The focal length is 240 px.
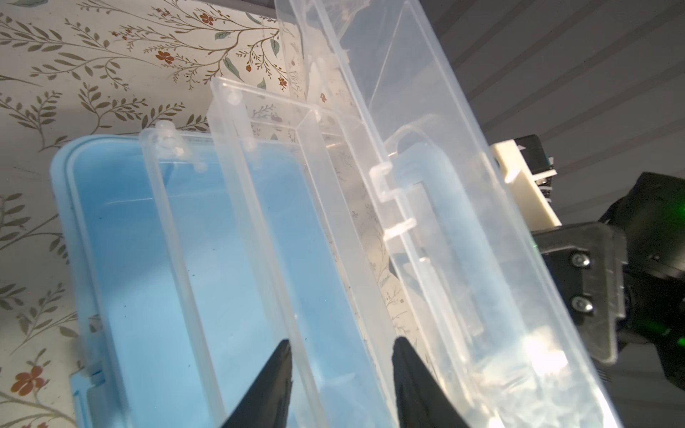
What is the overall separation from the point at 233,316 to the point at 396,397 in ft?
0.546

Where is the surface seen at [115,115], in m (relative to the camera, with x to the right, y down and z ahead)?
(-0.201, -0.082, 0.212)

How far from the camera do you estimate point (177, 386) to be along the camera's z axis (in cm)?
17.1

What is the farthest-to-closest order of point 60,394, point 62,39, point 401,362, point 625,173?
point 625,173 > point 62,39 > point 60,394 > point 401,362

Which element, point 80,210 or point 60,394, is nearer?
point 80,210

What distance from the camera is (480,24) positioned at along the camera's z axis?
1.220 ft

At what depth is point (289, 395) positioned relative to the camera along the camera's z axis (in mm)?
88

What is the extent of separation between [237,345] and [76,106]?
0.746ft

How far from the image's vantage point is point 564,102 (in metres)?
0.341

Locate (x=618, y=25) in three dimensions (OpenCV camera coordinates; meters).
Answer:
(0.333, -0.214, 0.292)

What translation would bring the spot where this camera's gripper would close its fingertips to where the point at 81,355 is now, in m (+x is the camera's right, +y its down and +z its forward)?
(-0.169, 0.035, 0.062)

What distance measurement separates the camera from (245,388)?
197mm

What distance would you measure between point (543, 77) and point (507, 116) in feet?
0.197

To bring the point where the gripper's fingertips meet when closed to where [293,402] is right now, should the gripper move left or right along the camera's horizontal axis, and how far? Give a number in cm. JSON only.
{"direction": "left", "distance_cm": 1.9}

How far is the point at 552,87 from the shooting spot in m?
0.344

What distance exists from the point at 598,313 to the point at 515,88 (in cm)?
36.6

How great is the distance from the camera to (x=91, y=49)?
0.218 metres

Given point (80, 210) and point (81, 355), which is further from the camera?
point (81, 355)

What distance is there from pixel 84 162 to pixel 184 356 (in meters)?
0.137

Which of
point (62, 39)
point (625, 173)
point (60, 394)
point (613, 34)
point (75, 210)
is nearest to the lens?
point (75, 210)

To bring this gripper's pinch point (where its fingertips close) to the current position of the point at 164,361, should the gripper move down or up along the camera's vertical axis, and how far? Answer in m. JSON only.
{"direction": "down", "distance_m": 0.047}

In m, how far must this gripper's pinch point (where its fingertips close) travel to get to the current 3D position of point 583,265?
0.131

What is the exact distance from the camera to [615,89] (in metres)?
0.308

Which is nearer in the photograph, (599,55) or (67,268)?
(67,268)

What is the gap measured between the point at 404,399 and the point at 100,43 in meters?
0.351

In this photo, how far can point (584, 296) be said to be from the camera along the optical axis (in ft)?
0.403

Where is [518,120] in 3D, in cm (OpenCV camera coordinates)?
(27.7, -13.8, 38.0)
